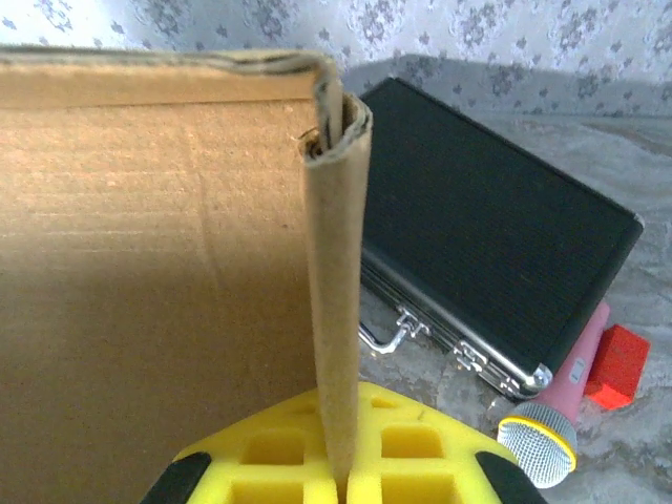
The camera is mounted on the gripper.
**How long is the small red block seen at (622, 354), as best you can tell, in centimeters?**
about 6.6cm

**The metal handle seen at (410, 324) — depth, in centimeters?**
about 33.3cm

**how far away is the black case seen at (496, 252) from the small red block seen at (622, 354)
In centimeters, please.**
about 13.0cm

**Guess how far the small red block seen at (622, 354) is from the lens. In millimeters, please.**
about 327mm

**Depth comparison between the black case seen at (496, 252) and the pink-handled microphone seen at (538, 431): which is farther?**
the black case

